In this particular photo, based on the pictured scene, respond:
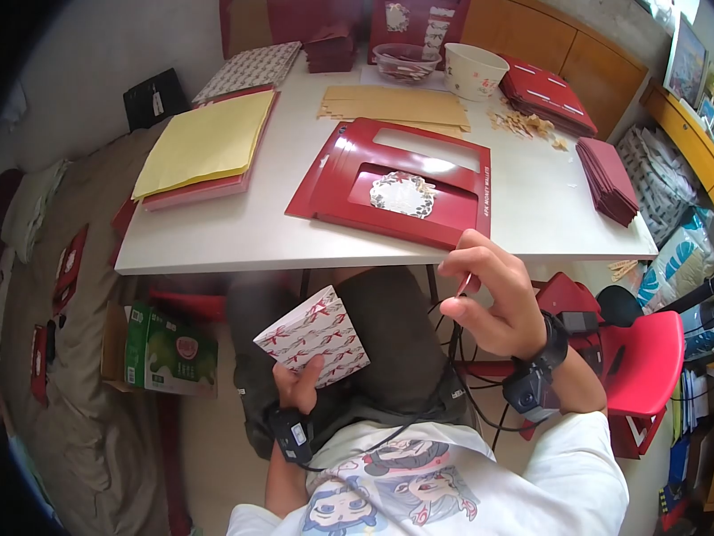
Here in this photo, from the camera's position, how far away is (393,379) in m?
0.343

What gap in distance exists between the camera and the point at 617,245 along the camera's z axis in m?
0.285

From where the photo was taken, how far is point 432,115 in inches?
15.62

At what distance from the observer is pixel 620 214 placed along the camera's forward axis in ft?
0.946

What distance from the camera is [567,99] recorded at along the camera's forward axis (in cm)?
40.1

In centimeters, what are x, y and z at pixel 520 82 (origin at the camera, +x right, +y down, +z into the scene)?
(34.0, -40.9, 41.2)

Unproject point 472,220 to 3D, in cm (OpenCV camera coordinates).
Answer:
(12.7, -5.3, 28.2)

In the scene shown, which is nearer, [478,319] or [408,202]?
[478,319]

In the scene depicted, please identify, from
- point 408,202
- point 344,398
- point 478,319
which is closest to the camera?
point 478,319

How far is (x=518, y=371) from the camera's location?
7.47 inches

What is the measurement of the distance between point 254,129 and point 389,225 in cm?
23.7

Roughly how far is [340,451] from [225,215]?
1.106 ft

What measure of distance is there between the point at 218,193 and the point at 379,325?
0.269m

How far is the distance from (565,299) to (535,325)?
0.536 m

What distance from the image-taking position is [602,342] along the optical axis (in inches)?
17.87

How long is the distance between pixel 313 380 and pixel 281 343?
0.072m

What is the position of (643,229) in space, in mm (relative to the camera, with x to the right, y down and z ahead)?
(537, -78, 296)

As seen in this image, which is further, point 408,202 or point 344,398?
point 344,398

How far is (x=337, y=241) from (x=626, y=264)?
1339 mm

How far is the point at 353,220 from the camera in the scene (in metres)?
0.293

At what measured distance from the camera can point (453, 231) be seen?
276 millimetres

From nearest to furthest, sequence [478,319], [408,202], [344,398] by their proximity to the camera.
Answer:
[478,319] < [408,202] < [344,398]
